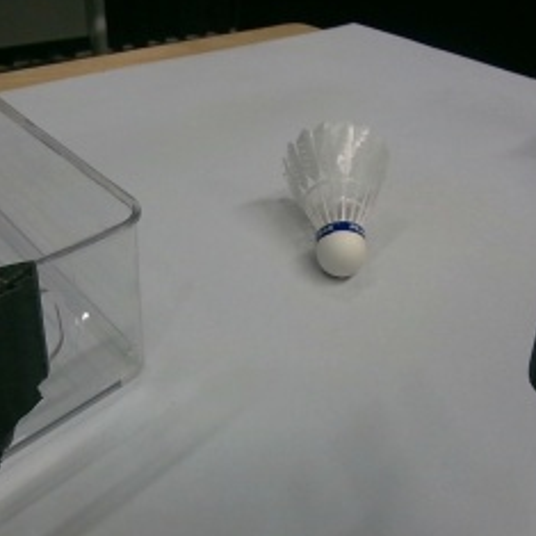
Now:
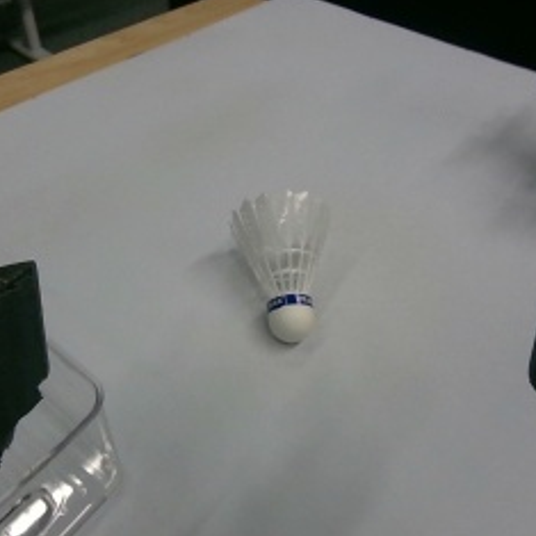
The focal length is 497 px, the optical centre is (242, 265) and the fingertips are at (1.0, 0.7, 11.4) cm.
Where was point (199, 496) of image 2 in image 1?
[224, 398]
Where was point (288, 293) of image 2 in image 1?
[341, 220]
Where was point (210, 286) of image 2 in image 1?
[258, 224]
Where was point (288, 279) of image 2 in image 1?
[342, 208]
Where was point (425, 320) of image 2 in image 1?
[485, 279]
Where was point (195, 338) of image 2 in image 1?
[236, 263]
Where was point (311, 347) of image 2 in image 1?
[359, 286]
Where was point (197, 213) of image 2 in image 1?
[250, 167]
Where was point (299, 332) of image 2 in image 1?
[349, 265]
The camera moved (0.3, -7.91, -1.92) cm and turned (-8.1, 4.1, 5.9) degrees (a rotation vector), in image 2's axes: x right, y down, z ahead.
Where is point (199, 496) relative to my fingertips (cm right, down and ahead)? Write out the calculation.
Match in image 1: (224, 398)
Lens distortion: small
With the camera's turn undone = (224, 398) rotated by (8.1, -4.1, -5.9) degrees = (199, 328)
Disparity in y = 328 - 496 = -168 px
Pixels from centre = 328 - 265 = 63 px
Depth = (focal length × move down - pixels from centre × move ahead) / disparity = (497 × (-7.91) - 63 × (-1.92)) / (-168) = (-3931.27 - (-120.96)) / (-168) = -3810.31 / (-168) = 22.7 cm
Right of the camera = (x - centre x) × depth / focal length = (199 - 242) × 22.7 / 497 = -2.0 cm
Down from the camera = (y - centre y) × depth / focal length = (496 - 265) × 22.7 / 497 = 10.6 cm
Offset = (right, down, depth) - fingertips = (-2.0, 10.6, 22.7) - (1.0, 0.7, 11.4) = (-3.0, 9.9, 11.3) cm
Between the fingers? no
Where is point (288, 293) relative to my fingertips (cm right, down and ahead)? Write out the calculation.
Match in image 1: (341, 220)
Lens distortion: small
With the camera's turn undone = (341, 220) rotated by (8.1, -4.1, -5.9) degrees = (298, 140)
Disparity in y = 140 - 293 = -153 px
Pixels from centre = 140 - 265 = -125 px
Depth = (focal length × move down - pixels from centre × move ahead) / disparity = (497 × (-7.91) - (-125) × (-1.92)) / (-153) = (-3931.27 - 240) / (-153) = -4171.27 / (-153) = 27.3 cm
Right of the camera = (x - centre x) × depth / focal length = (288 - 242) × 27.3 / 497 = 2.5 cm
Down from the camera = (y - centre y) × depth / focal length = (293 - 265) × 27.3 / 497 = 1.5 cm
Offset = (right, down, depth) - fingertips = (2.5, 1.5, 27.3) - (1.0, 0.7, 11.4) = (1.5, 0.8, 15.9) cm
Between the fingers? no
